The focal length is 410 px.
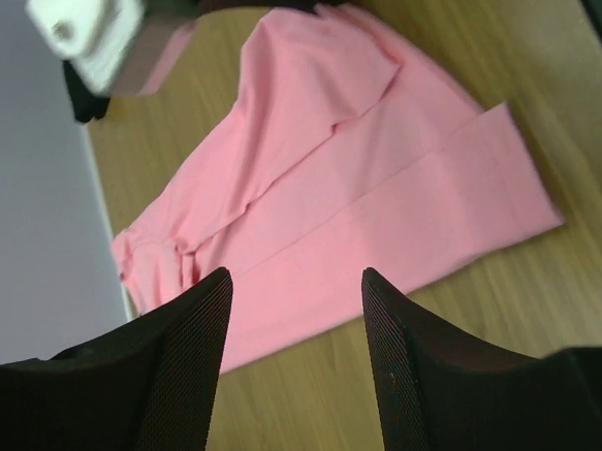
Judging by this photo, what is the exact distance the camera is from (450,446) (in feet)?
0.206

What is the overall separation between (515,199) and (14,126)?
824 mm

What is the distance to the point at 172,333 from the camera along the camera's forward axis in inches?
3.53

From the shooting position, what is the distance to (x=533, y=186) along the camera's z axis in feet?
0.668

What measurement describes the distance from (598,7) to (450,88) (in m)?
0.075

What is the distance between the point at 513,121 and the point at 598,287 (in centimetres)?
9.3

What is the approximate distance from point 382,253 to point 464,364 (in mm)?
226

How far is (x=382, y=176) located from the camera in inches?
10.88

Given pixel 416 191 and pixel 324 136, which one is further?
pixel 324 136

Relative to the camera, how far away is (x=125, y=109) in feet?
1.993

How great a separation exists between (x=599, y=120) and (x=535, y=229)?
0.059 m

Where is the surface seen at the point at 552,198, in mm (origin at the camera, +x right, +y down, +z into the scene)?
(128, -14, 200)

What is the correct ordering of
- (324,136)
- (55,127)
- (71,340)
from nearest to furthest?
1. (324,136)
2. (71,340)
3. (55,127)

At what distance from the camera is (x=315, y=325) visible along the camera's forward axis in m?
0.342

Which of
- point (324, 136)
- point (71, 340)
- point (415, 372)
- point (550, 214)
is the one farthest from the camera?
point (71, 340)

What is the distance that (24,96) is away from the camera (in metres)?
0.752

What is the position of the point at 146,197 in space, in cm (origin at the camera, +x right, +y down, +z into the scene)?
(-22.2, -4.0, 58.3)

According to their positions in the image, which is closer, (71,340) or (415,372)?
(415,372)

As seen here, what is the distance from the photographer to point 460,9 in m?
0.225

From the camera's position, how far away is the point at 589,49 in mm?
182

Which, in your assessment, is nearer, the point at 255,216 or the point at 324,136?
the point at 324,136

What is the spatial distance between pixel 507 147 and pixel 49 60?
893 mm

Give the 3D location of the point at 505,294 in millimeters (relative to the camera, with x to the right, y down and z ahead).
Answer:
(115, 39, 222)
